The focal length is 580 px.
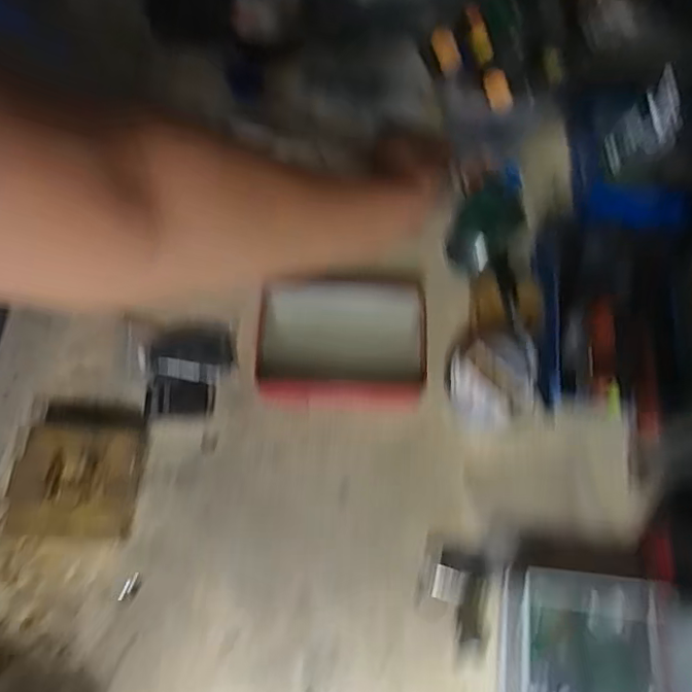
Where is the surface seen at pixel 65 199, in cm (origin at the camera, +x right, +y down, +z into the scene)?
(-10.2, -5.3, 21.0)

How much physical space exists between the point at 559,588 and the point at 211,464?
25.8 centimetres

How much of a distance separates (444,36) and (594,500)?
1.207ft

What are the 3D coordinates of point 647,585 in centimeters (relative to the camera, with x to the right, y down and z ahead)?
(18.8, 14.9, 36.2)

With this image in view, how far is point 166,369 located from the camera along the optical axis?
445mm

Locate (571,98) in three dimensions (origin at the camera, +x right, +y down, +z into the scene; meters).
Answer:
(0.201, -0.221, 0.518)

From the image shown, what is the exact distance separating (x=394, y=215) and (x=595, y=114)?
0.741 ft

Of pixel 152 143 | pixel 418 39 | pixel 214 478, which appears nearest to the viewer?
pixel 152 143

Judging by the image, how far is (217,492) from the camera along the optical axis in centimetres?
43.4

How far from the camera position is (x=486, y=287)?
1.534 ft

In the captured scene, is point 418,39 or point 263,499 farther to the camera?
point 418,39

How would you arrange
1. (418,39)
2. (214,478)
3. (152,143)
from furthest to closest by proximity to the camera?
1. (418,39)
2. (214,478)
3. (152,143)

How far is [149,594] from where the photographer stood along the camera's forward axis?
0.41 m

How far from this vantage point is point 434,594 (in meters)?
0.40

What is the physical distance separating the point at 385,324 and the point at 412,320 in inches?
0.84

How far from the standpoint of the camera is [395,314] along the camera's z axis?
1.501ft

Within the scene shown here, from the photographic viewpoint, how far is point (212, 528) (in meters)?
0.42

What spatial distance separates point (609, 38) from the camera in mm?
475

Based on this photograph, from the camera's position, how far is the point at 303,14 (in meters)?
0.53

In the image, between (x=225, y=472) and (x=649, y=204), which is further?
(x=649, y=204)

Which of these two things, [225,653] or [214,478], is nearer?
[225,653]

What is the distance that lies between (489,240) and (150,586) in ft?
1.19

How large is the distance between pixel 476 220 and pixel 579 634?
0.31 m
